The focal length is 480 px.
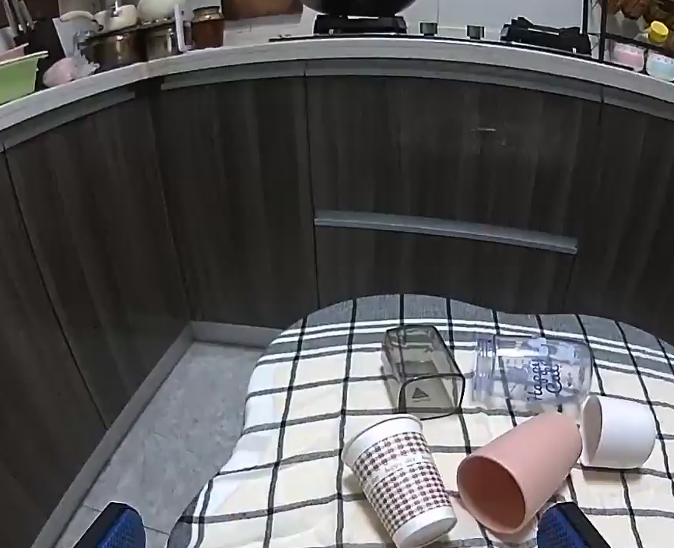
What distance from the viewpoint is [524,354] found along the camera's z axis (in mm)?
436

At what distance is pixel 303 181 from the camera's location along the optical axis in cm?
103.1

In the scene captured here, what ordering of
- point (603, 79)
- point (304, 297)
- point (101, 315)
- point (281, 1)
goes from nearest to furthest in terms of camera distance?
point (603, 79) → point (101, 315) → point (304, 297) → point (281, 1)

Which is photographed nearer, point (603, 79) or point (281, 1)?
point (603, 79)

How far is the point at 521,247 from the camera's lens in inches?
38.60

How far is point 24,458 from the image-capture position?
67.8 cm

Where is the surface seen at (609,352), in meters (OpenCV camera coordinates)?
(0.345, 0.085, 0.530)

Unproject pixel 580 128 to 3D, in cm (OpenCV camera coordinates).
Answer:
(46.8, -30.6, 82.6)

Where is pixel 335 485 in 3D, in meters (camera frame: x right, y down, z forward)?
(-0.001, 0.179, 0.380)

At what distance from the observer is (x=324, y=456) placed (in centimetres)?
41.0

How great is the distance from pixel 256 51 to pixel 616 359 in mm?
834

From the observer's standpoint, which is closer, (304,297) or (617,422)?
(617,422)

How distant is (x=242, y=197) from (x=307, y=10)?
2.297 feet

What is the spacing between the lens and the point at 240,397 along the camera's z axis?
1.15 meters

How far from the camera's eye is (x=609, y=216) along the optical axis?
89.0 centimetres

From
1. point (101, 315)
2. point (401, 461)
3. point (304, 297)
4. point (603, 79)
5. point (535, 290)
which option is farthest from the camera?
point (304, 297)

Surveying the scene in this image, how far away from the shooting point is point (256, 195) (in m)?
1.07

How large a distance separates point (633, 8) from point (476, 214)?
83.2 cm

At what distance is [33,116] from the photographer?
0.66 m

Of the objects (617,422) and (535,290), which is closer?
(617,422)

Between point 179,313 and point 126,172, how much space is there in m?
0.43

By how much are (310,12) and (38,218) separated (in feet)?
3.35

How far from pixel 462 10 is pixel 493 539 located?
1.39 m
